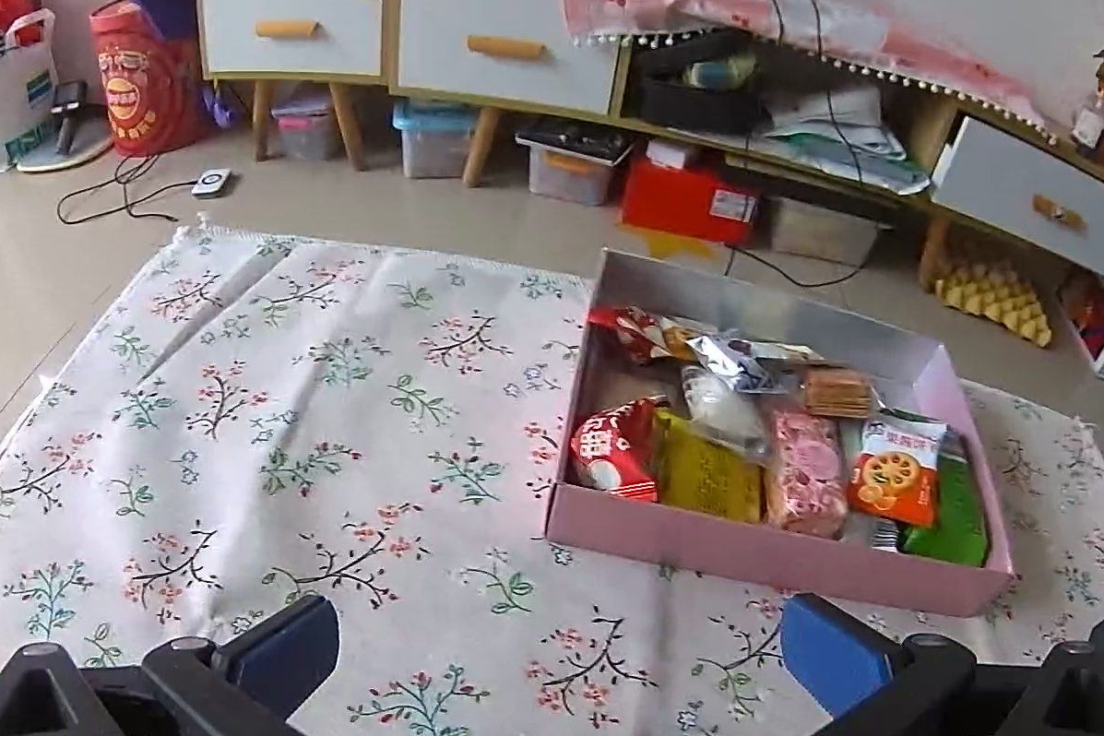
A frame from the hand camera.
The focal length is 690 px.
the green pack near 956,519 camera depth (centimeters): 31.5
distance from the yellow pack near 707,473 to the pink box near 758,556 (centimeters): 4.7
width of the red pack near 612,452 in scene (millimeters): 37
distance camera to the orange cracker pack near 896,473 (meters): 0.325
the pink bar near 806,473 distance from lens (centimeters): 32.2
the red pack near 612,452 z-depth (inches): 11.7
